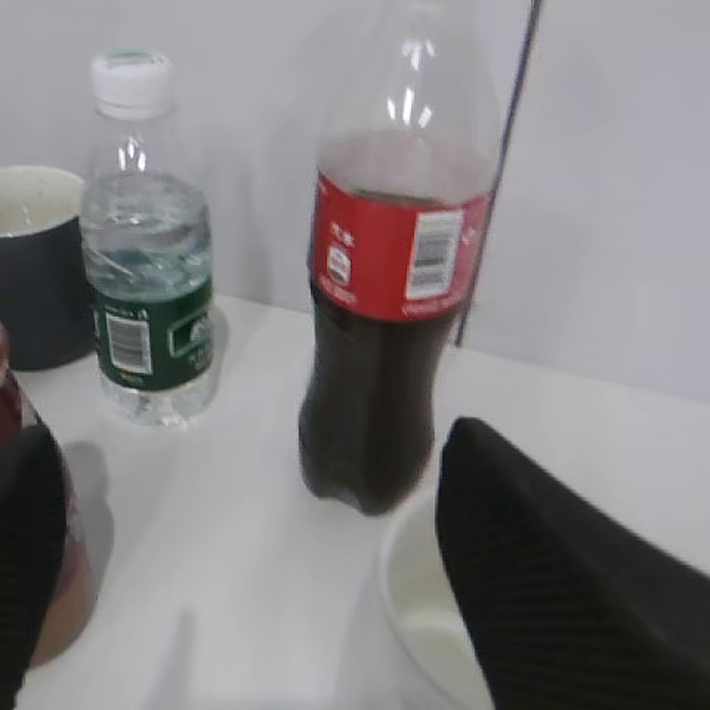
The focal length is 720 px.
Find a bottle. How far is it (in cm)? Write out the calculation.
Position in the image: (145, 213)
Edge pixels: (140, 53), (152, 424)
Size in pixels = √((152 − 140)² + (424 − 53)²) = 371 px
Actual size ≈ 17.0 cm
Depth = focal length × actual size / size in pixels = 720 × 17.0 / 371 = 33.0 cm
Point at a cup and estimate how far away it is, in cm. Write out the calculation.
Position in the image: (11, 215)
Edge pixels: (7, 168), (20, 369)
Size in pixels = √((20 − 7)² + (369 − 168)²) = 201 px
Actual size ≈ 11.3 cm
Depth = focal length × actual size / size in pixels = 720 × 11.3 / 201 = 40.5 cm
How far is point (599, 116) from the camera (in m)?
0.320
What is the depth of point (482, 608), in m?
0.103
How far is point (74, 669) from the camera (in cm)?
26.2
